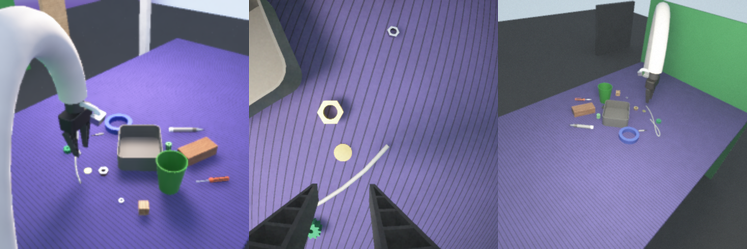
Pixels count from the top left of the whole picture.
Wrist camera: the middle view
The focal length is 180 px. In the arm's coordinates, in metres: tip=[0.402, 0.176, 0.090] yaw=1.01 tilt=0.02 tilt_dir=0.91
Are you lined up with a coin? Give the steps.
Coin: pixel (343, 152)
Going straight down, the gripper lands at: (346, 162)
Error right in the picture ≈ -0.004 m
Error up in the picture ≈ 0.014 m
Picture right, in the arm's axes = (cos(yaw), sin(yaw)) = (cos(1.01), sin(1.01)) = (0.532, 0.847)
Picture up, in the arm's axes = (-sin(yaw), cos(yaw)) = (-0.847, 0.532)
Move = error right * picture right + error up * picture up = -0.004 * (0.532, 0.847) + 0.014 * (-0.847, 0.532) = (-0.014, 0.004) m
Target = tip + move = (0.402, 0.176) + (-0.014, 0.004) = (0.388, 0.180) m
Distance to move = sqrt((-0.014)^2 + 0.004^2) = 0.015 m
Lined up (within 0.02 m)? 0.015 < 0.02, so yes
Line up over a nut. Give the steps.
Nut: pixel (322, 111)
Going straight down, the gripper lands at: (346, 162)
Error right in the picture ≈ -0.026 m
Error up in the picture ≈ 0.064 m
Picture right, in the arm's axes = (cos(yaw), sin(yaw)) = (cos(1.01), sin(1.01)) = (0.532, 0.847)
Picture up, in the arm's axes = (-sin(yaw), cos(yaw)) = (-0.847, 0.532)
Move = error right * picture right + error up * picture up = -0.026 * (0.532, 0.847) + 0.064 * (-0.847, 0.532) = (-0.068, 0.012) m
Target = tip + move = (0.402, 0.176) + (-0.068, 0.012) = (0.334, 0.188) m
Distance to move = sqrt((-0.068)^2 + 0.012^2) = 0.069 m
Lined up already (within 0.02 m)? 0.069 >= 0.02, so no
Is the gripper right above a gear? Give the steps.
Gear: pixel (315, 229)
Going straight down, the gripper lands at: (346, 162)
Error right in the picture ≈ -0.045 m
Error up in the picture ≈ -0.096 m
Picture right, in the arm's axes = (cos(yaw), sin(yaw)) = (cos(1.01), sin(1.01)) = (0.532, 0.847)
Picture up, in the arm's axes = (-sin(yaw), cos(yaw)) = (-0.847, 0.532)
Move = error right * picture right + error up * picture up = -0.045 * (0.532, 0.847) + (-0.096) * (-0.847, 0.532) = (0.057, -0.089) m
Target = tip + move = (0.402, 0.176) + (0.057, -0.089) = (0.459, 0.087) m
Distance to move = sqrt(0.057^2 + (-0.089)^2) = 0.106 m
Lined up (within 0.02 m)? 0.106 >= 0.02, so no
